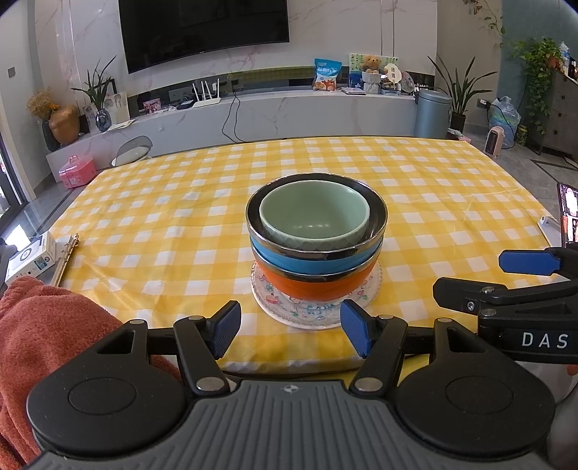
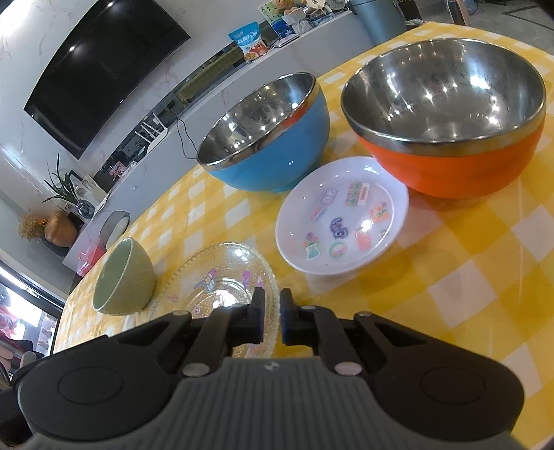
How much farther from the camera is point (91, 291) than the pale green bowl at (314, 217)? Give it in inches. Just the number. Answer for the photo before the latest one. 2.7
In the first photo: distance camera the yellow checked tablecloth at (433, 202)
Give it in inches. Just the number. 17.7
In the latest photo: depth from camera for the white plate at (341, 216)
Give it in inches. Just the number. 7.1
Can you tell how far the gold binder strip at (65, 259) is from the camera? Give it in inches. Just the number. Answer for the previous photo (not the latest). 14.3
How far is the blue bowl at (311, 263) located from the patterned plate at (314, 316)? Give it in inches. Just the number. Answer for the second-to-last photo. 3.4
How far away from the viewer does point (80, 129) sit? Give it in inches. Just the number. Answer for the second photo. 53.4
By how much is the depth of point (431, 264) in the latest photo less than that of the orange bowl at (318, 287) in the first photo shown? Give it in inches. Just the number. 4.2
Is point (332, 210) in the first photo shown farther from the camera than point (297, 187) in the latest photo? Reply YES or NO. YES.
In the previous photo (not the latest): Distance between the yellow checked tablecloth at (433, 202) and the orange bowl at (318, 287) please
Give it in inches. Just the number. 13.6
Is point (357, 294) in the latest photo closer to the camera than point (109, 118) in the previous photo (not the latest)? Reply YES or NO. YES.
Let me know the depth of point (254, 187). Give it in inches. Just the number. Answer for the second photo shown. 8.4
